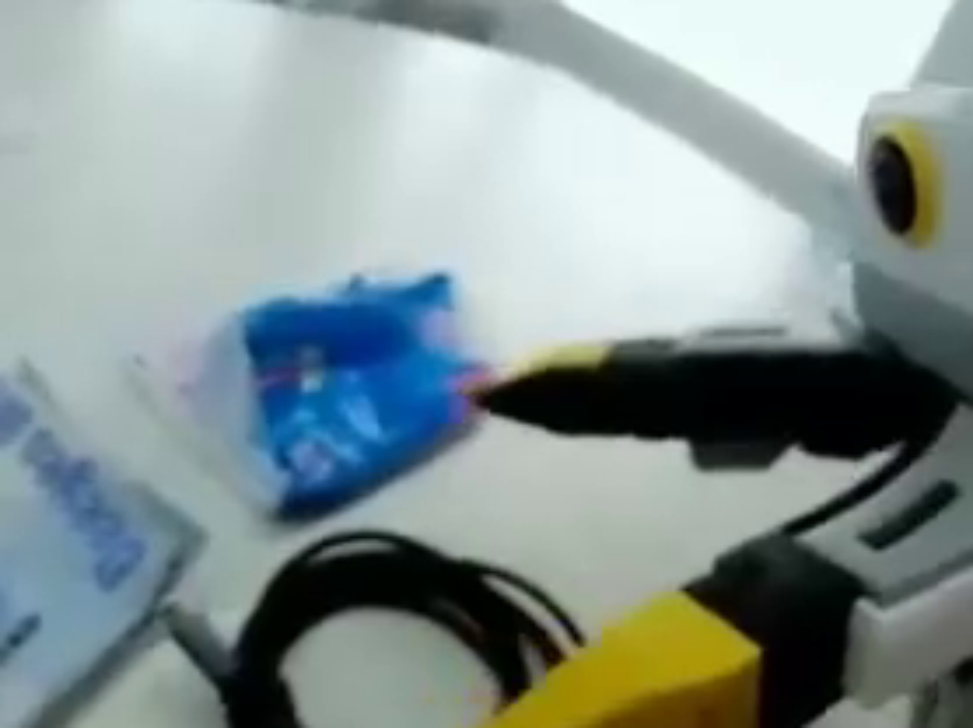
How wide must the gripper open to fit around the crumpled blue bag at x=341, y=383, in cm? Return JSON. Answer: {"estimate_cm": 7.7}
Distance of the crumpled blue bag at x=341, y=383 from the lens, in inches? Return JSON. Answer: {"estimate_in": 10.9}
